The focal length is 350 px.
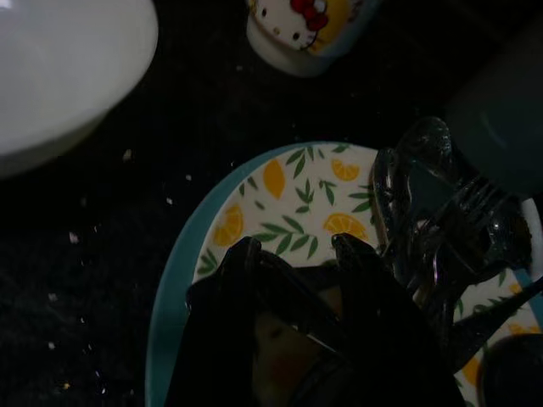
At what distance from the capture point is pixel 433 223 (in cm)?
16.3

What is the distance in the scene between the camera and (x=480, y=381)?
161 mm

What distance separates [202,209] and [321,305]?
0.062m

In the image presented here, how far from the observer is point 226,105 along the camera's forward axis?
202mm

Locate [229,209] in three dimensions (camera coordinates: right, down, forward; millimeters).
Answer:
(-19, 4, 145)

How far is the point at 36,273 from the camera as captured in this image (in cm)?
12.3

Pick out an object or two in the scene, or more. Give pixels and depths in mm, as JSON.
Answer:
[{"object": "lemon-print plate", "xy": [255, 204], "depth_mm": 154}, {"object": "mug", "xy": [305, 30], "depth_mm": 210}]

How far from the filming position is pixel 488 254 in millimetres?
189

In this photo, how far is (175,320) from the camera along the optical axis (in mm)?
112

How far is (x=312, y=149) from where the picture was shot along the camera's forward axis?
181mm

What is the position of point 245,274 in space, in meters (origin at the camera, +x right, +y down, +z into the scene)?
(-0.007, 0.018, 0.084)

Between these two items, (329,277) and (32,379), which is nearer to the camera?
(32,379)

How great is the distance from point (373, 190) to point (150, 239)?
11.2cm

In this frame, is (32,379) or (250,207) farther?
(250,207)

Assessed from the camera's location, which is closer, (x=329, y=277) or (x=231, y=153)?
(x=329, y=277)

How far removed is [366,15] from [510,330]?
19.2 centimetres

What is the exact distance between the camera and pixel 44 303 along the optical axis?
0.391ft

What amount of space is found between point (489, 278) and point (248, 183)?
14.2 cm
